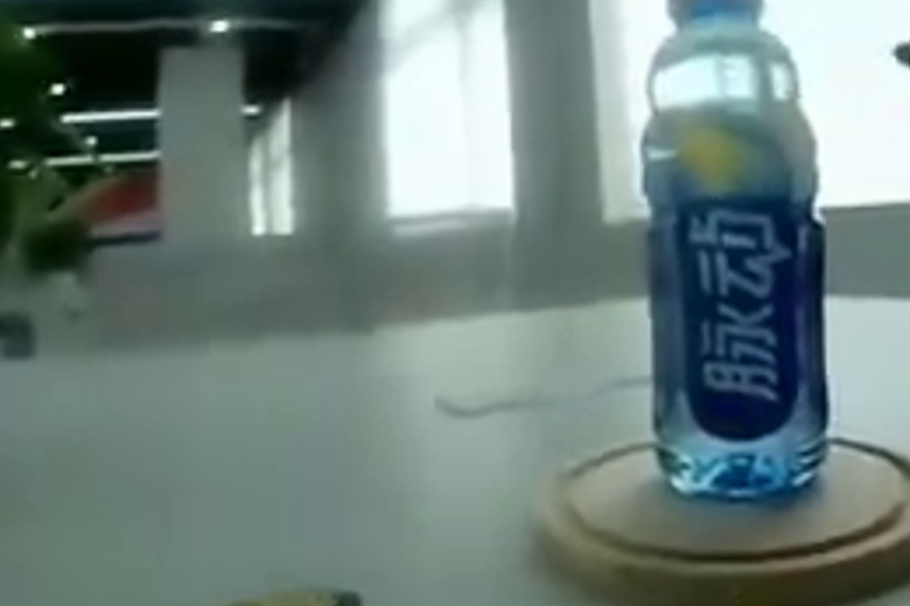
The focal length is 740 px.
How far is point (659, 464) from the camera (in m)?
0.326
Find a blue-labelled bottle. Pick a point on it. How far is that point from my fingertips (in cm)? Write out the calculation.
Where the fingertips would meet: at (547, 579), depth ≈ 12.4 cm
Blue-labelled bottle: at (729, 152), depth ≈ 25.6 cm
Forward = object depth − fingertip depth = 25.6 − 12.4 = 13.2 cm
Right of the fingertips ≈ 6.2 cm
Down from the fingertips ≈ -10.1 cm
Distance = √(forward² + right² + down²) = √(13.2² + 6.2² + (-10.1)²) = 17.7 cm
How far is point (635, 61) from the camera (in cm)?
243.3
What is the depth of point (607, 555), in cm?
23.8
